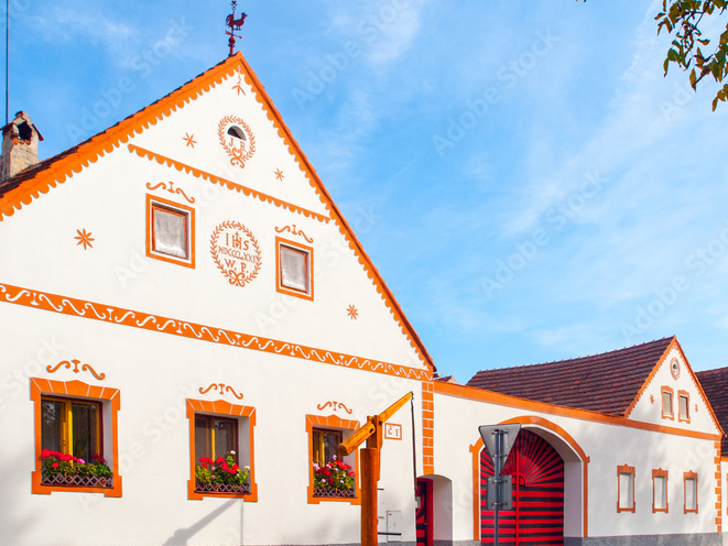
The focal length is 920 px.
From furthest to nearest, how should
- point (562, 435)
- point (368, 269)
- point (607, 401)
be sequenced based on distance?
1. point (607, 401)
2. point (562, 435)
3. point (368, 269)

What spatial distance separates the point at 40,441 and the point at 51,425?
384 mm

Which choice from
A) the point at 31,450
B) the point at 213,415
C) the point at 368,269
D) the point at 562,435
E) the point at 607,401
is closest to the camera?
the point at 31,450

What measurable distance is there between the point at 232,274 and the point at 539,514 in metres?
12.2

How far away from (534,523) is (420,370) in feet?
22.0

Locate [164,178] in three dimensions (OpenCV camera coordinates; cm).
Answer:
(-338, -159, 1590)

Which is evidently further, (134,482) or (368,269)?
(368,269)

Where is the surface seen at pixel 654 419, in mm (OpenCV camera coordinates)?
(9280, 4691, 28577)

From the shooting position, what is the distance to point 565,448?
24.4 meters

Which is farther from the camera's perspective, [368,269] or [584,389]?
[584,389]

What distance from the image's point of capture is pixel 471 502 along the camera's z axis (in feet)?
69.0

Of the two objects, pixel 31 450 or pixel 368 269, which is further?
pixel 368 269

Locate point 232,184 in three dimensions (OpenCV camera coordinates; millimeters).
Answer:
(-2390, -1615, 17045)

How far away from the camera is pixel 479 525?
837 inches

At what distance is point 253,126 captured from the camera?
17.8 meters

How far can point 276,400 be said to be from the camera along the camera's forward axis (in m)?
16.9

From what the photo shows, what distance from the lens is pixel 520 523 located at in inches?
926

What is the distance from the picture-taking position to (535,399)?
31.3m

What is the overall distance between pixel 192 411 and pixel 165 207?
3487 mm

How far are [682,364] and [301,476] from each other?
715 inches

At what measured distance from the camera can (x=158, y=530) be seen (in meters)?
14.6

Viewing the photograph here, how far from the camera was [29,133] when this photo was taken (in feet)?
62.0

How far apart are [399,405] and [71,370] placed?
550cm
